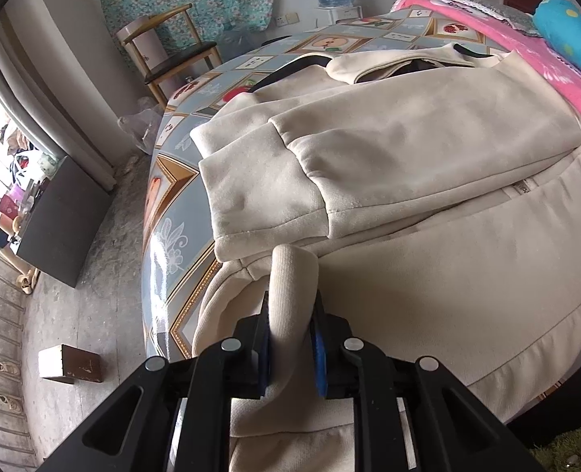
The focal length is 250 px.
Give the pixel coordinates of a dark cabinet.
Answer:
(64, 219)

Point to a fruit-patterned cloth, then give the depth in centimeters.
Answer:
(177,231), 19.6 centimeters

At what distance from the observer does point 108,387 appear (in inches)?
24.38

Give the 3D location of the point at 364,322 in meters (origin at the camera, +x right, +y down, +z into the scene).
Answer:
(0.037, 0.043, 0.113)

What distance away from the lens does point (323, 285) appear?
12.6 centimetres

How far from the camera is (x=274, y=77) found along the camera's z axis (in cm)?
26.2

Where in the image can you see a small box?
(70, 368)

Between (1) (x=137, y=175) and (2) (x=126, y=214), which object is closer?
(2) (x=126, y=214)

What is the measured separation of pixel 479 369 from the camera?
0.084 m

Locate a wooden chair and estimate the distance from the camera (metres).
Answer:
(169, 50), 1.253 metres

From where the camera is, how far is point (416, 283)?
0.376 ft

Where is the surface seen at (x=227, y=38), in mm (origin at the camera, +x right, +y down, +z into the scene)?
(-419, -1320, 1216)

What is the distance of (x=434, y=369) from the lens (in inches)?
2.41

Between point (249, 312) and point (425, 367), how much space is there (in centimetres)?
10.1

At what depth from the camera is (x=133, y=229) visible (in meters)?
0.960

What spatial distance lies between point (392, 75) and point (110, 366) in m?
1.141

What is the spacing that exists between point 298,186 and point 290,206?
15 millimetres

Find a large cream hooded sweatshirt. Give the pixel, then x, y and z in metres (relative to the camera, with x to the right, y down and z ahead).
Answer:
[410,151], at (0.091, -0.064, 0.163)

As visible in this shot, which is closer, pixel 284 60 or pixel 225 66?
pixel 284 60

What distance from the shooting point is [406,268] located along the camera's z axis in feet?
0.389

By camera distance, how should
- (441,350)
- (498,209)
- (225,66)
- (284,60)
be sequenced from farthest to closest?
1. (225,66)
2. (284,60)
3. (498,209)
4. (441,350)

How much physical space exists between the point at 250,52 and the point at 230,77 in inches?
5.44
